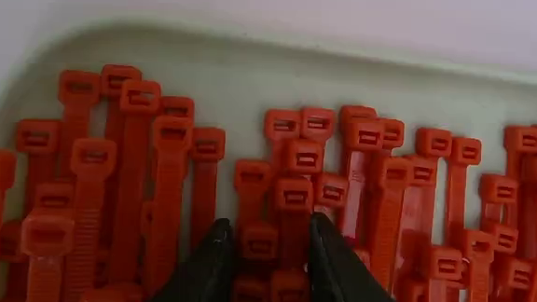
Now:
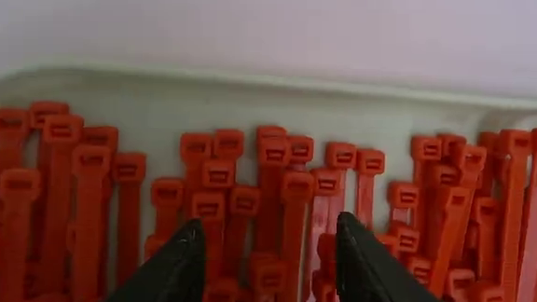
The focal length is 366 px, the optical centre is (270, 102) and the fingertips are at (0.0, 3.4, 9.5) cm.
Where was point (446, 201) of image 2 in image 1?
out of view
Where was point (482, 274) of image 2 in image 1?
out of view
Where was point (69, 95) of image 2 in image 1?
[143, 59]
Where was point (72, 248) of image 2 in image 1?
[147, 233]
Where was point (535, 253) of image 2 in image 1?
out of view
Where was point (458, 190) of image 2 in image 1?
out of view
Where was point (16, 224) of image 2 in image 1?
[88, 201]
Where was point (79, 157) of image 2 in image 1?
[160, 130]
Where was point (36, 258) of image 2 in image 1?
[108, 242]
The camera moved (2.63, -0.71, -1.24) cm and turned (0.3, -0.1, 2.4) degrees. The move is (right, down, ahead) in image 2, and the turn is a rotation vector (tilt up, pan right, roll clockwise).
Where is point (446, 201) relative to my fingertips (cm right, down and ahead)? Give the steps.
Match in image 1: out of view, so can't triangulate
Depth by eye ≈ 11.6 cm
Right of the camera = (x − centre x) × depth / focal length = (446 − 270) × 11.6 / 366 = 5.6 cm
Down from the camera = (y − centre y) × depth / focal length = (201 − 102) × 11.6 / 366 = 3.1 cm
From the fingertips = (right, down, depth) − fingertips = (5.6, 3.1, 11.6) − (0.0, 3.4, 9.5) = (5.6, -0.3, 2.1) cm
Between the fingers? no
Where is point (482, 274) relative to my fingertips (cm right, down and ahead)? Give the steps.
Match in image 1: out of view, so can't triangulate
Depth by eye ≈ 11.9 cm
Right of the camera ≈ 7.0 cm
Down from the camera ≈ 5.7 cm
From the fingertips = (right, down, depth) − fingertips = (7.0, 5.7, 11.9) − (0.0, 3.4, 9.5) = (7.0, 2.3, 2.4) cm
Between the fingers? no
